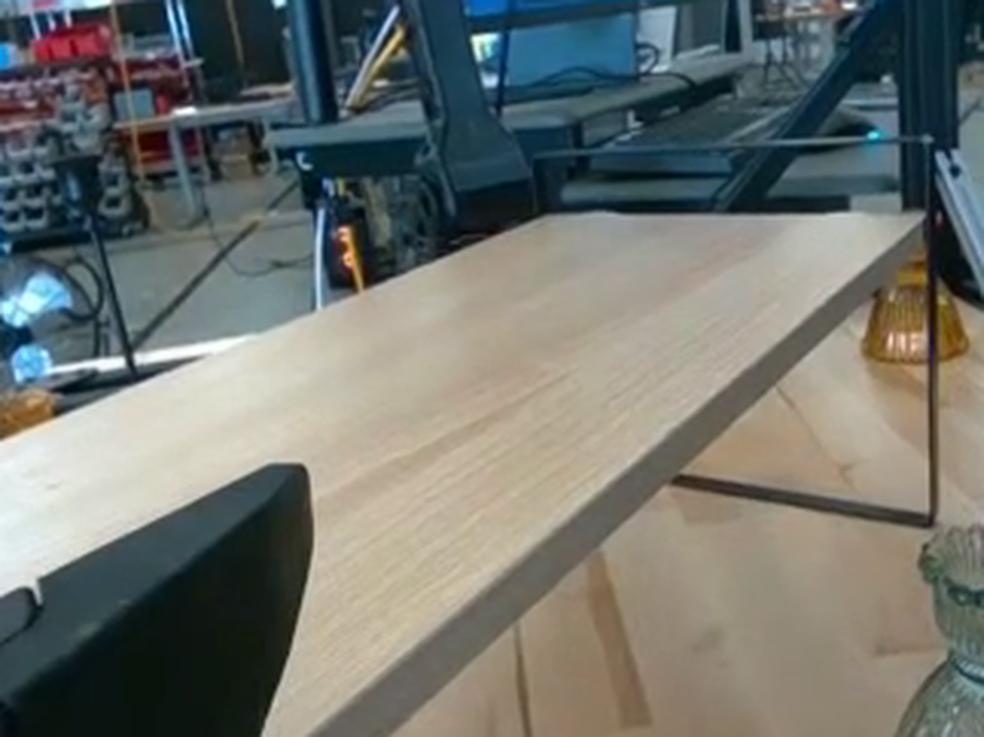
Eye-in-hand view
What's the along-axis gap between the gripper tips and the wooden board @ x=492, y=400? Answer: 15.3 cm
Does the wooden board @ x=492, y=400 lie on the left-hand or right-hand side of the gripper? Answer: left
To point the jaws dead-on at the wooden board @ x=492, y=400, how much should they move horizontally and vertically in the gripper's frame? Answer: left: 3.1 cm and down: 5.5 cm
